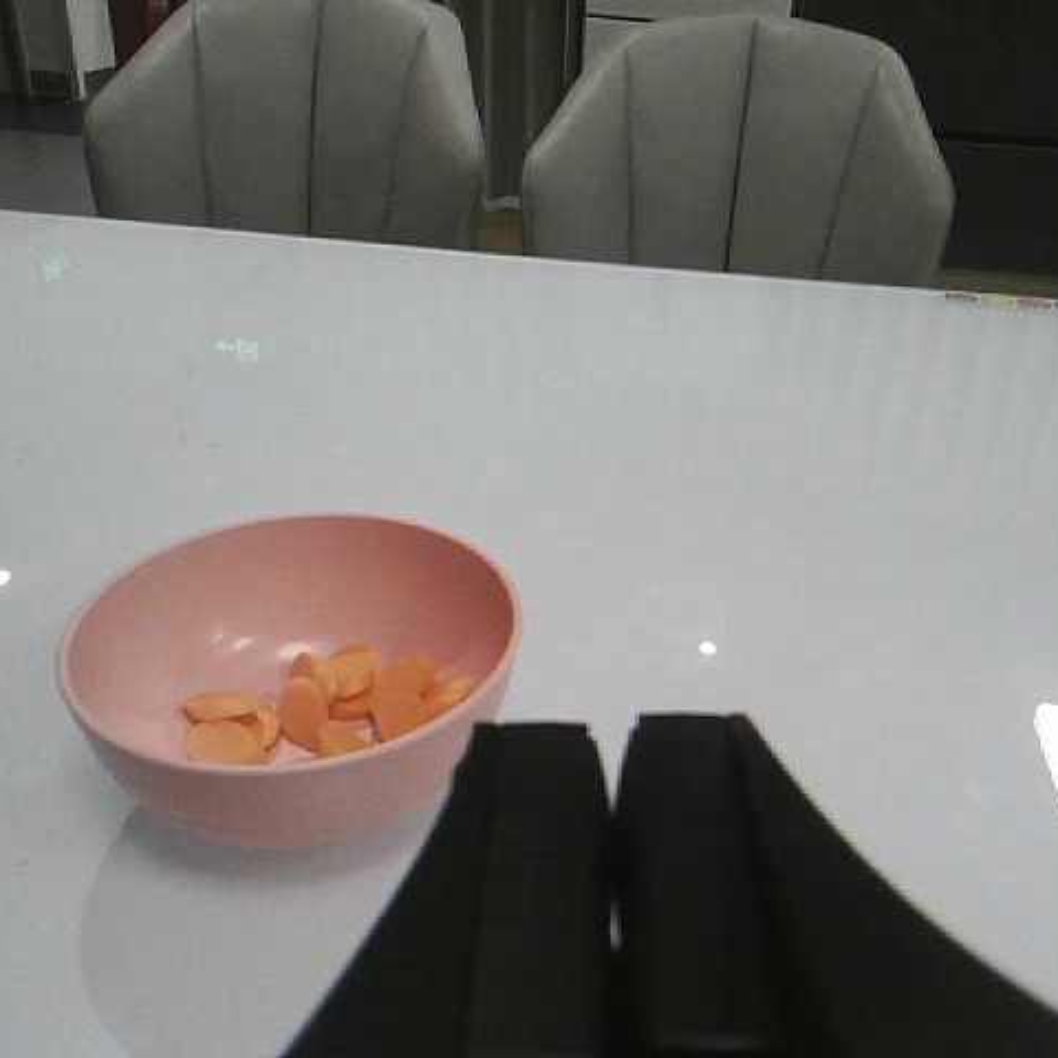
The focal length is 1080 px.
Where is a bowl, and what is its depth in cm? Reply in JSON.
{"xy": [219, 607], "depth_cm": 37.6}
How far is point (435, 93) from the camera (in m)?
1.267
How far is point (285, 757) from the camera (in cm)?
35.6
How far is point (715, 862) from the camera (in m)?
0.085
